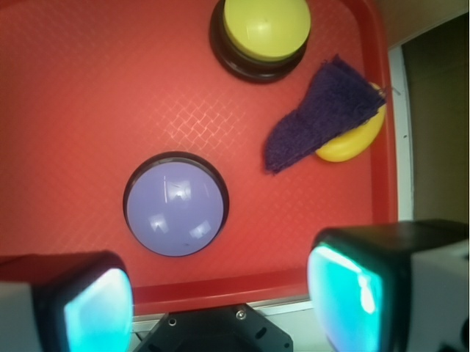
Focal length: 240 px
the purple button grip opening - 3 inches
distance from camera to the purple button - 7 inches
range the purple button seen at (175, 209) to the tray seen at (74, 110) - 5 inches
